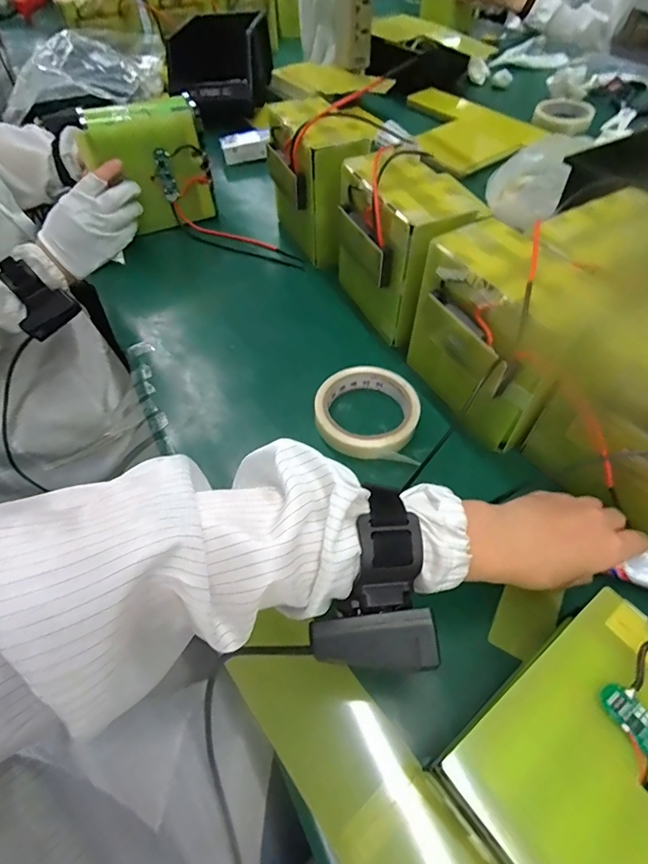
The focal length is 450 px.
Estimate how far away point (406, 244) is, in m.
0.435
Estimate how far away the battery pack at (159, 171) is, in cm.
60.8
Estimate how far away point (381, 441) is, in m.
0.425
